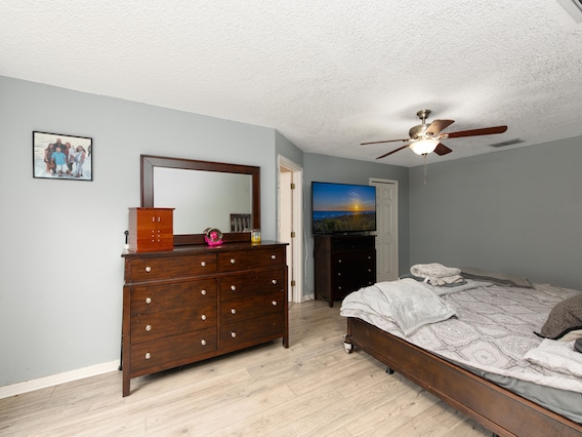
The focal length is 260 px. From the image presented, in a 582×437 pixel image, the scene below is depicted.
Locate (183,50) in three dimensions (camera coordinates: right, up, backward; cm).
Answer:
(-67, 105, -164)

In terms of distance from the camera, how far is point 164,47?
63.6 inches

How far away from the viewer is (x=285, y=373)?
2180mm

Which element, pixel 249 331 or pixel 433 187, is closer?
pixel 249 331

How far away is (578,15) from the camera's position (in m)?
1.26

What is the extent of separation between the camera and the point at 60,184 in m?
2.15

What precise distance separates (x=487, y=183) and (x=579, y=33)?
10.3 feet

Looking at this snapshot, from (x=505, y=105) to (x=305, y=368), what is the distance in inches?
118

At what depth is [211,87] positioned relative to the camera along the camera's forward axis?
2.12 m

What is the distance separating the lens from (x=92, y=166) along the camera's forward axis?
2.24 metres

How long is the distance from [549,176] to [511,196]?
49 cm

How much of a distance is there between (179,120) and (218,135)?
15.2 inches

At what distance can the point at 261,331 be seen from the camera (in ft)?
8.11

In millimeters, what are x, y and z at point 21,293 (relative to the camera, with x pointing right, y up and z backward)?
(-2033, -567, -2017)

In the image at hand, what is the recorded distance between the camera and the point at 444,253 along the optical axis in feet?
15.6

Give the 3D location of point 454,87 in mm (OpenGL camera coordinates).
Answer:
(1312, 1047, -2051)

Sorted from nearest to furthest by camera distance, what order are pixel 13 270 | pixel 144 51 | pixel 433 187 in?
pixel 144 51, pixel 13 270, pixel 433 187

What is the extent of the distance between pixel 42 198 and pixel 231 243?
4.96ft

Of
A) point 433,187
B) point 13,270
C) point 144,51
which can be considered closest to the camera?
point 144,51

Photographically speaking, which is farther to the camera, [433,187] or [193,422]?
[433,187]

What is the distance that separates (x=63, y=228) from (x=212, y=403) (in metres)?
1.80

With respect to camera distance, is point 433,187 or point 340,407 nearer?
point 340,407

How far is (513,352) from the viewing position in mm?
1512
